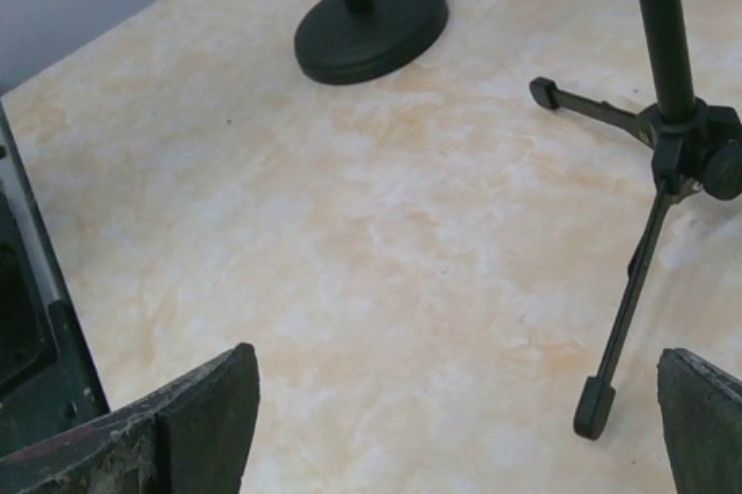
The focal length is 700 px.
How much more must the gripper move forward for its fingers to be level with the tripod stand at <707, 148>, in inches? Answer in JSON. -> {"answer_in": 5.3}
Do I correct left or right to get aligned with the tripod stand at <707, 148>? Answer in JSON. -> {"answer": "right"}
